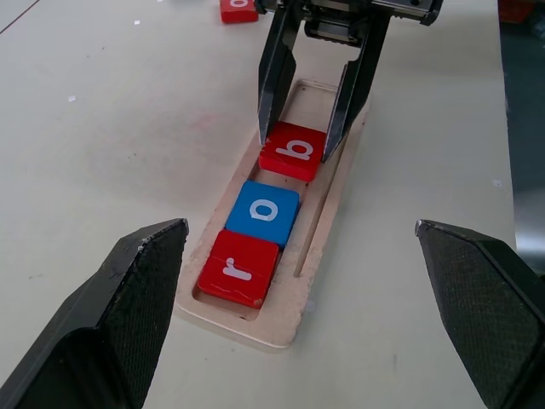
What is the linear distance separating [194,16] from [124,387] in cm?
28.4

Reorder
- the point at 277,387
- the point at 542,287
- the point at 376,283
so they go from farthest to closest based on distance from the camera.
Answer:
the point at 376,283 → the point at 277,387 → the point at 542,287

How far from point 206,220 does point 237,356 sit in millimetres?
70

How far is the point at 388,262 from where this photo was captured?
0.542ft

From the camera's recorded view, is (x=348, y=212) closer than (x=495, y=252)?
No

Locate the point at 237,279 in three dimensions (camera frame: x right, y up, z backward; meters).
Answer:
(-0.015, -0.033, -0.152)

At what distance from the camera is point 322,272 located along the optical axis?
0.163 metres

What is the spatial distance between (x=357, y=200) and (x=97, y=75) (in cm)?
20.0

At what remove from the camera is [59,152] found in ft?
0.664

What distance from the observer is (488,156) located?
0.200 metres

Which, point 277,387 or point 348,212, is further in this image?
point 348,212

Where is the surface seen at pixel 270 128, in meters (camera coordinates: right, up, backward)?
(0.000, 0.042, -0.181)

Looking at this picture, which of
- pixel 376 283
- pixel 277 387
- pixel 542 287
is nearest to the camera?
pixel 542 287

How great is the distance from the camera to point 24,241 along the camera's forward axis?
17.3cm

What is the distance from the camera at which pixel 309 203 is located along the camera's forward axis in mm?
177

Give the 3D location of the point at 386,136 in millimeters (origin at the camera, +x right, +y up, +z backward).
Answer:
(70, 43, -206)

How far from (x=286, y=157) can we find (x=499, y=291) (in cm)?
12.0

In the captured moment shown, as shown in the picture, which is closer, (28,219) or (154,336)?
(154,336)

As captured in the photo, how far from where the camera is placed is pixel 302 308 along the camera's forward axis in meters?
0.150

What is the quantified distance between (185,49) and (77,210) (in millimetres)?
145

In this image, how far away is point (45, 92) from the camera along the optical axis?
0.228 m

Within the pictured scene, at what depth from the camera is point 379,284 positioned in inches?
6.29
